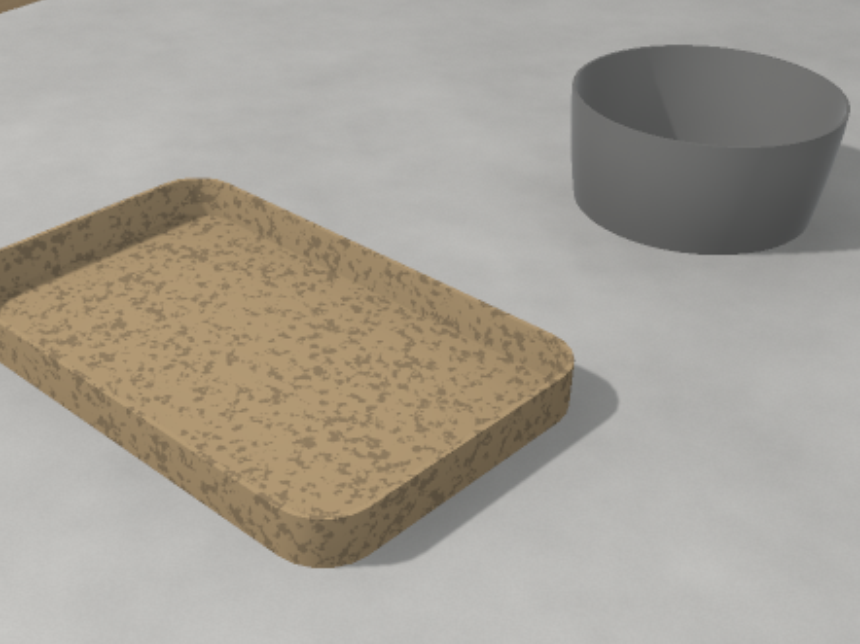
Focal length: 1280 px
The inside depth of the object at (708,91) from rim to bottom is 4.0cm.
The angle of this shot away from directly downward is 58 degrees.
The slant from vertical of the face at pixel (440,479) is 0 degrees.
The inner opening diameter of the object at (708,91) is 9.5cm.
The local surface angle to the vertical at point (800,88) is 3 degrees.
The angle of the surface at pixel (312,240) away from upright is 0 degrees.
